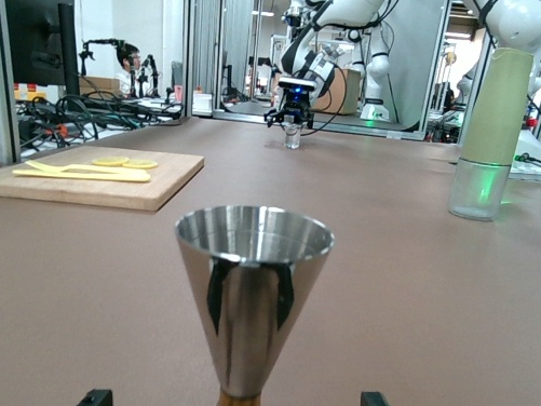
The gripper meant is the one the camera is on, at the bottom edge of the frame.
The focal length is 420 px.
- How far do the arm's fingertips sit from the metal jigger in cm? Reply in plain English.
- Something like 7.3 centimeters.
